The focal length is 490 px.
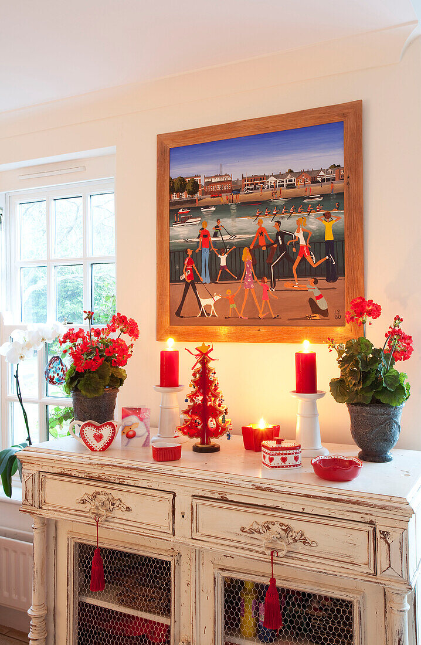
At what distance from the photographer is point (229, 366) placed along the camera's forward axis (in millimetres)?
1823

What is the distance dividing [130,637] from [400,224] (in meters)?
1.56

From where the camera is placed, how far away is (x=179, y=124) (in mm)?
1905

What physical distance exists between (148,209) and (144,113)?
39cm

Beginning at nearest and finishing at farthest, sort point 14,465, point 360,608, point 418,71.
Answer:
point 360,608, point 418,71, point 14,465

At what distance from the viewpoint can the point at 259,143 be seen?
1753mm

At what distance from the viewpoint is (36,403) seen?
2.38 metres

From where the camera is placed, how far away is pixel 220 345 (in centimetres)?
184

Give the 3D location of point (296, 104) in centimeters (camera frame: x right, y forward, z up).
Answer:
(30, 171, 76)

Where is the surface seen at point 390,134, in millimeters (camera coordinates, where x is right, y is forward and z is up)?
(582, 1583, 607)

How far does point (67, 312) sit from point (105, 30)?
1.22m

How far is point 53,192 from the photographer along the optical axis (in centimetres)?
236

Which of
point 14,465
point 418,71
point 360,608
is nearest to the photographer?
point 360,608

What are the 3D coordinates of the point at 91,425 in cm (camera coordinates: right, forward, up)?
(-38, 158, -33)

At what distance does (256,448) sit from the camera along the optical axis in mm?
1529

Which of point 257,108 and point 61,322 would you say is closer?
point 257,108

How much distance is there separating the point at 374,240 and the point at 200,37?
2.88 ft

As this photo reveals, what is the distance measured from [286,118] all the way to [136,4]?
594 millimetres

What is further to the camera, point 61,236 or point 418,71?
point 61,236

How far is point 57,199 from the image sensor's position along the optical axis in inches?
93.2

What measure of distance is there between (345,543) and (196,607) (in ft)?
1.71

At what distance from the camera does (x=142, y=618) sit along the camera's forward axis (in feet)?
5.02

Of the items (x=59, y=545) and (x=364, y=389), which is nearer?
(x=364, y=389)
